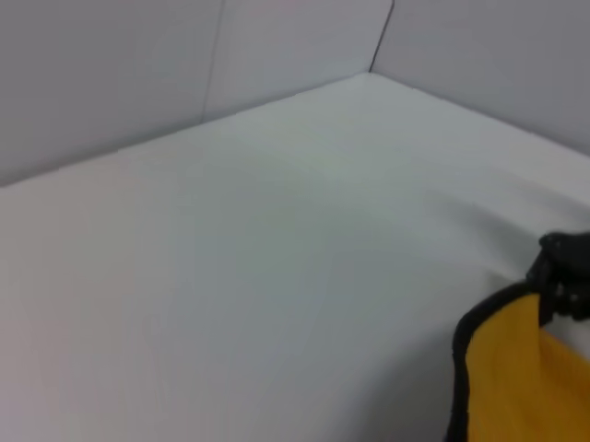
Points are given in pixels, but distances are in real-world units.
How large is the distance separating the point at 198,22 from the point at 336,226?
0.21 metres

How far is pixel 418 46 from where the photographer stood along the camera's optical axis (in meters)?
0.76

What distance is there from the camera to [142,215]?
42.0 centimetres

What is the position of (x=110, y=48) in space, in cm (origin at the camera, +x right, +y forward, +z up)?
(-13.5, 43.0, 13.3)

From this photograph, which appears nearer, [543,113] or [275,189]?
[275,189]

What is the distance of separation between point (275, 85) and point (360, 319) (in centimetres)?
35.1

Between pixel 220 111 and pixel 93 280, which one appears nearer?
pixel 93 280

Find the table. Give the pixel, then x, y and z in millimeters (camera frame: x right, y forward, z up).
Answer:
(276, 258), at (-9, 413, -26)

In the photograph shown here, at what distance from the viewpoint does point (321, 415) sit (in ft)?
1.01

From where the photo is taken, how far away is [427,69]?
76.9cm

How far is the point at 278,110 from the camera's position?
0.64 m

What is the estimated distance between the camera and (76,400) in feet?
0.93

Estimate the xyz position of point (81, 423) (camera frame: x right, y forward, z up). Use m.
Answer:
(-0.100, 0.275, -0.097)

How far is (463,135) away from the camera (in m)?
0.70

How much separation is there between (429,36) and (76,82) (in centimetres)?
49.2

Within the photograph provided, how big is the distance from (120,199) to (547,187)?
45.8cm

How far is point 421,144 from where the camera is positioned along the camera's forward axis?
65.2 centimetres

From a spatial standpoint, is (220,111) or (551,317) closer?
(551,317)
